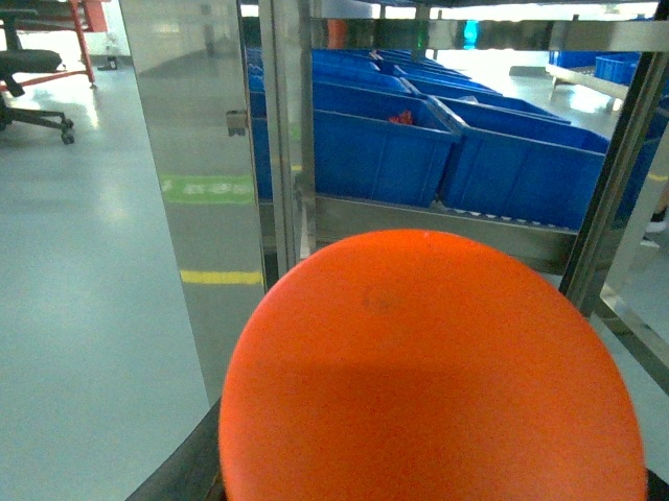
[request] Which would the camera see as farther away: the point at (552, 138) or the point at (435, 325)?
[reply] The point at (552, 138).
[request] distance camera the point at (509, 125)
[reply] 112.7 cm.
[request] Say whether the smooth matte orange disc at (435, 375) is located less than 3 cm from the camera that shot this. Write 1 for yes and 0 for no.
[reply] 0
[request] For the log: distance between the point at (276, 351) and the smooth matte orange disc at (435, 375)?
[reply] 2.7 cm.
[request] What's the distance to the point at (387, 260) from the camera position?
[reply] 8.1 cm.
[request] How far are the point at (512, 329) and the point at (552, 138) from each other?
[reply] 124.8 cm.
